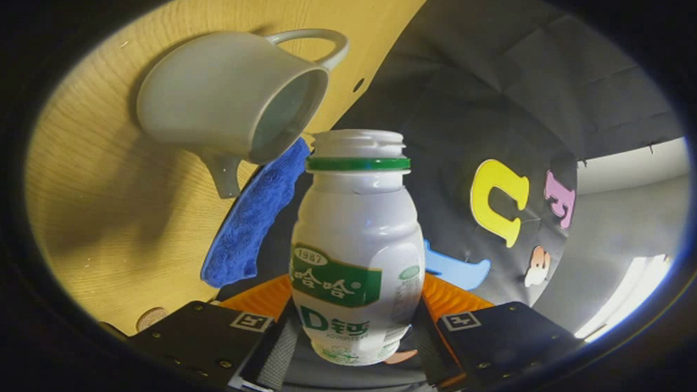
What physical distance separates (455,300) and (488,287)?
0.808 meters

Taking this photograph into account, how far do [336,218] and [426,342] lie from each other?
0.081m

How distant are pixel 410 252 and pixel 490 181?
67.8 centimetres

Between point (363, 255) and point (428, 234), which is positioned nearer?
point (363, 255)

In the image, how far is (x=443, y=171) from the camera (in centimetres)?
59.7

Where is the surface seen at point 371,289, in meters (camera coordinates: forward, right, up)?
(0.074, 0.009, -0.041)

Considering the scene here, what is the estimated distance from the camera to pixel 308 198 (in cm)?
8.5

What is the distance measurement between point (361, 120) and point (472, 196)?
45.4cm

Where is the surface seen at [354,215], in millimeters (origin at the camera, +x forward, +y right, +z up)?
(75, 2, -8)

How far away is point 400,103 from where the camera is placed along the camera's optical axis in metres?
0.624

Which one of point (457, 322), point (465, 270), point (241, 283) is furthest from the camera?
point (465, 270)

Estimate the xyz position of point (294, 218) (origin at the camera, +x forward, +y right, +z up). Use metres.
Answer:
(0.479, -0.126, -0.059)

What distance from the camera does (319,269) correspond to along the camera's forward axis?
0.252 feet

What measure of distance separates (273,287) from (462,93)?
0.825 metres

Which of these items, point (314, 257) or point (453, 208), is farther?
point (453, 208)

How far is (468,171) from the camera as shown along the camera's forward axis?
0.590 m

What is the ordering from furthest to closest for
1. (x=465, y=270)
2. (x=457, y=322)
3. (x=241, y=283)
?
(x=465, y=270)
(x=241, y=283)
(x=457, y=322)

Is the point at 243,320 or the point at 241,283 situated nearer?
the point at 243,320

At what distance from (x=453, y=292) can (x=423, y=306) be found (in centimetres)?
2.2

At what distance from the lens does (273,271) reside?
442 mm

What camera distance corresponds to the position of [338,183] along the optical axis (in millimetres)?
77

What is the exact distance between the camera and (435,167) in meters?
0.599

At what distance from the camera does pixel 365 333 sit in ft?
0.267
